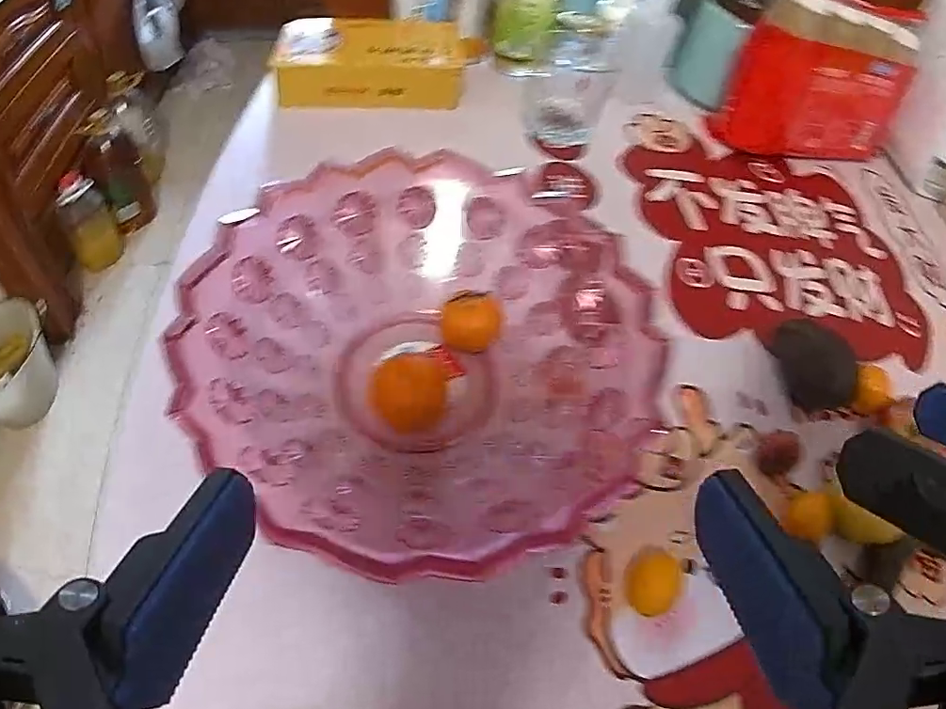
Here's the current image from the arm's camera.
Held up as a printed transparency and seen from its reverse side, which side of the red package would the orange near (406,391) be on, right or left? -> right
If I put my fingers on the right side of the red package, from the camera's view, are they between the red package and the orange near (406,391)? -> no
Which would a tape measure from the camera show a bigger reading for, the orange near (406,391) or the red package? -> the red package
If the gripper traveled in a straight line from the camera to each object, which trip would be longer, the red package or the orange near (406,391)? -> the red package
